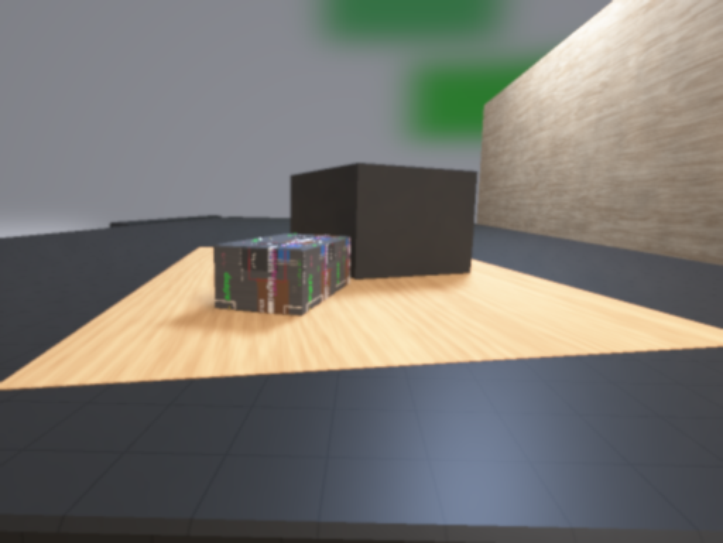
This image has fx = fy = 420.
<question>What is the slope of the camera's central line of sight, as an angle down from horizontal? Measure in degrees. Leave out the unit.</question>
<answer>9</answer>
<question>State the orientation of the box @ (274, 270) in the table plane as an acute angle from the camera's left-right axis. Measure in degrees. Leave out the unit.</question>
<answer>77</answer>
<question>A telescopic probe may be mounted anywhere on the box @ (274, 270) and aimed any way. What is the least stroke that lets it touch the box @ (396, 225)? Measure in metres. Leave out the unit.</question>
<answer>0.02</answer>
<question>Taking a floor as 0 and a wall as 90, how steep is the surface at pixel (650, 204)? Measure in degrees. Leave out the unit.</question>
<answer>90</answer>
